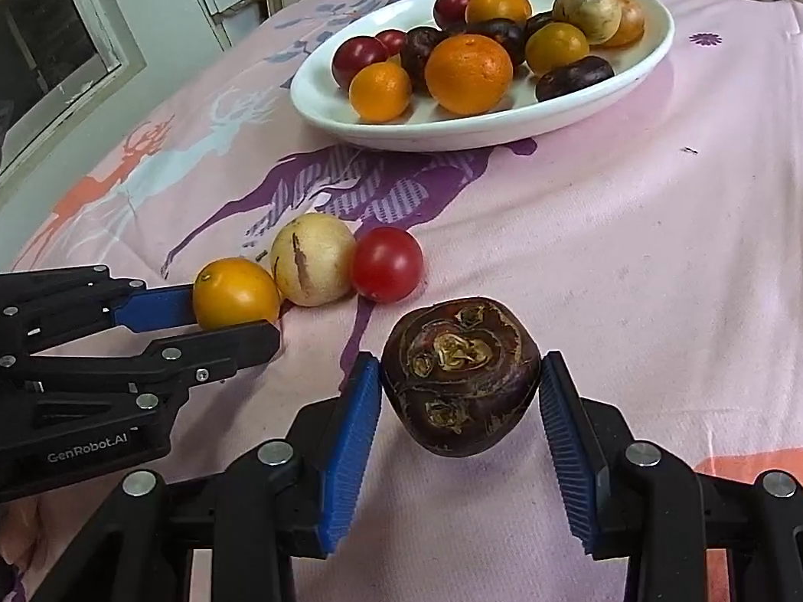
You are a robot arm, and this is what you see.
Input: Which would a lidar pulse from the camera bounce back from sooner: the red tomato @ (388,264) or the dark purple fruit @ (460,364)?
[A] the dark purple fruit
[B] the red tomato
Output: A
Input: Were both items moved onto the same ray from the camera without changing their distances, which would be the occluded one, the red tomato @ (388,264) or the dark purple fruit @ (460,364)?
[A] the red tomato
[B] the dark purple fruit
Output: A
